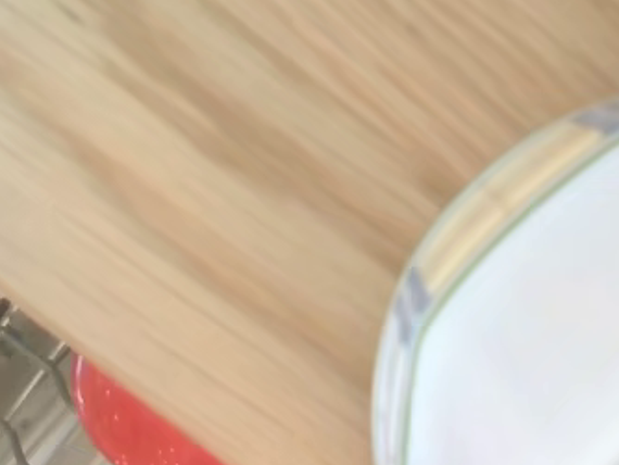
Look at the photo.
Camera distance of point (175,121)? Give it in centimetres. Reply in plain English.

It's roughly 15.2 cm from the lens.

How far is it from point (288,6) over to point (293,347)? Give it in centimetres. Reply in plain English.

Looks like 4.5 cm.

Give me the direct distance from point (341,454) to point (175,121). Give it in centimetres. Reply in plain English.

The distance is about 5.0 cm.

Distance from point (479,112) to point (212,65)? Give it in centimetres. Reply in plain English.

That's roughly 3.6 cm.

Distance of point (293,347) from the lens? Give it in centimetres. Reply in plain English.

14.9 cm, roughly.

